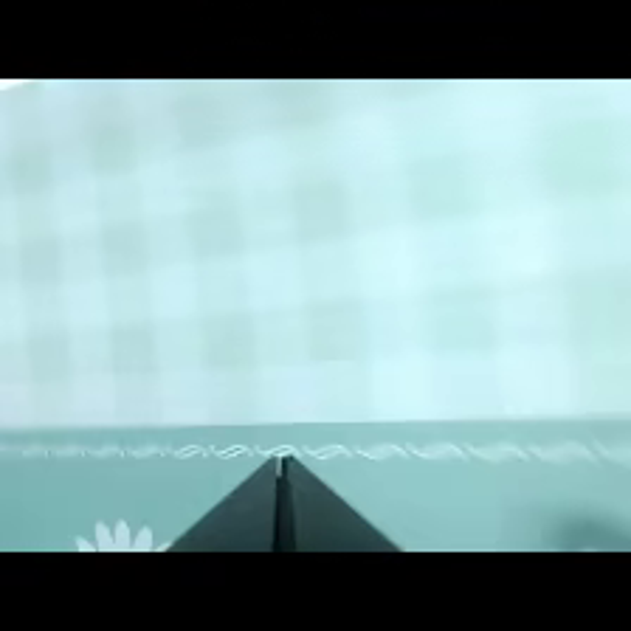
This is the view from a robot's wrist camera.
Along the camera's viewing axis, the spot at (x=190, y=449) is 47.7 centimeters out.
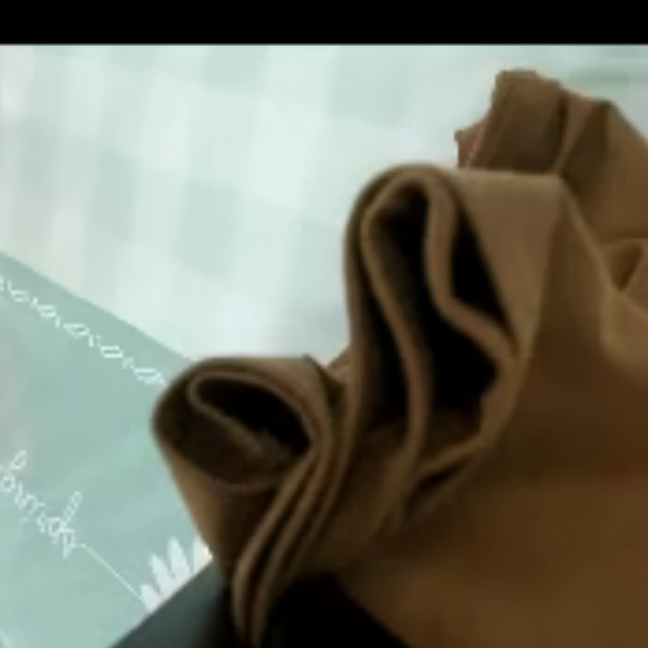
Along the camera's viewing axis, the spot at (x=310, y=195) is 34.7 centimeters out.
